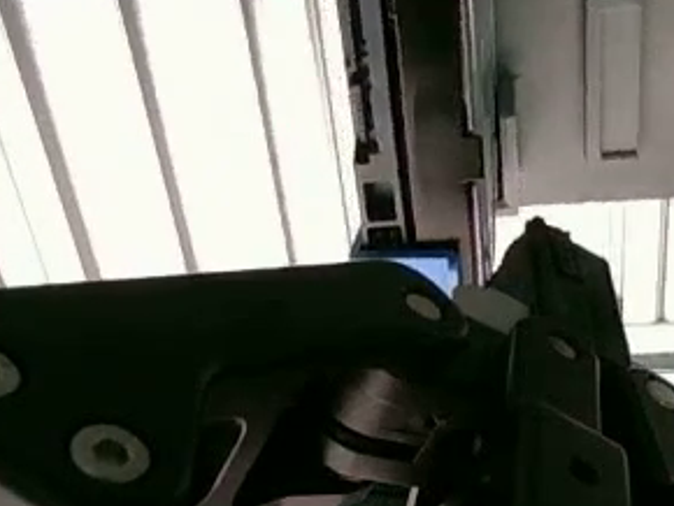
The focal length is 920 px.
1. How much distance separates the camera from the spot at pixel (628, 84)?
Around 296 millimetres
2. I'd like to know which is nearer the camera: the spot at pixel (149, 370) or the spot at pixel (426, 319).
The spot at pixel (149, 370)
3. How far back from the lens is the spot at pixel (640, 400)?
Around 118 millimetres
